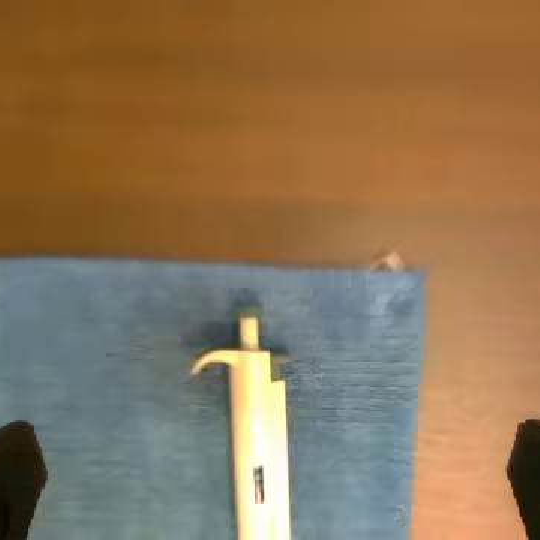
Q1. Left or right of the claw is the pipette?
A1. left

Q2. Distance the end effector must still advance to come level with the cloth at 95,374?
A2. about 16.2 centimetres

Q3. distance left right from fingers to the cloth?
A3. left 11.5 centimetres

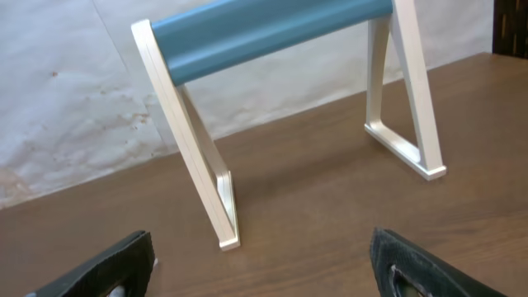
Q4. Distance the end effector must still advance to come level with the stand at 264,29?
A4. about 25.1 centimetres

